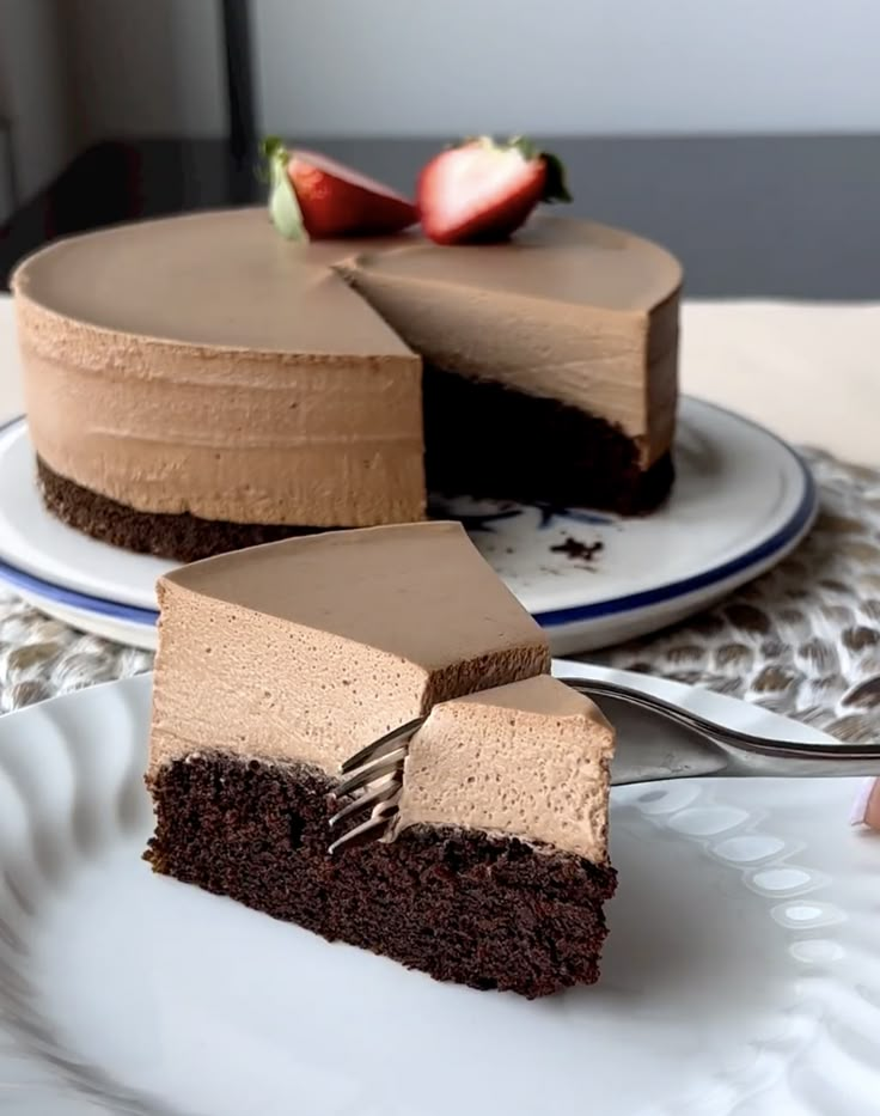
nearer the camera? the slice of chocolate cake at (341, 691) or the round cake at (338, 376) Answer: The slice of chocolate cake
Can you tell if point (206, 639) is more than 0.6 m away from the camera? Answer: No
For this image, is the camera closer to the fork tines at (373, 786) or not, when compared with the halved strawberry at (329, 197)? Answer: Yes
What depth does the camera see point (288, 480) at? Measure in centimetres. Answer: 55.9 cm
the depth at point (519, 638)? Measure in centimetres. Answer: 41.8 cm
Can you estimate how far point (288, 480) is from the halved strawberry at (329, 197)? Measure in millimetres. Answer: 112 mm
